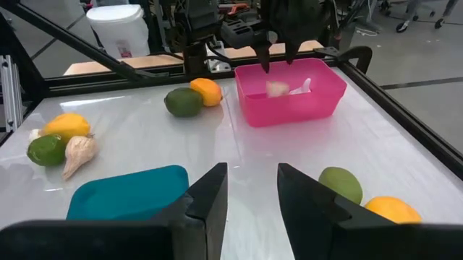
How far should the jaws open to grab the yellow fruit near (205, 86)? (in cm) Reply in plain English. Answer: In reality, the yellow fruit near (205, 86) is 3.7cm wide.
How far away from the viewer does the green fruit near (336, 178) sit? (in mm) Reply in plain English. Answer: From where the picture was taken, the green fruit near (336, 178) is about 296mm away.
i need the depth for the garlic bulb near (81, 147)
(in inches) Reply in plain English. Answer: Relative to the camera, the garlic bulb near (81, 147) sits at a depth of 14.1in.
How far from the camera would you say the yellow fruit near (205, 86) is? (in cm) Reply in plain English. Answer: In camera coordinates, the yellow fruit near (205, 86) has a depth of 46.0cm.
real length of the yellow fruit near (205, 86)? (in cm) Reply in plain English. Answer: The estimated length of the yellow fruit near (205, 86) is 6.7cm.
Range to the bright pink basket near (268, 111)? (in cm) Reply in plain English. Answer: From the viewpoint of this photo, the bright pink basket near (268, 111) is 41.0cm away.
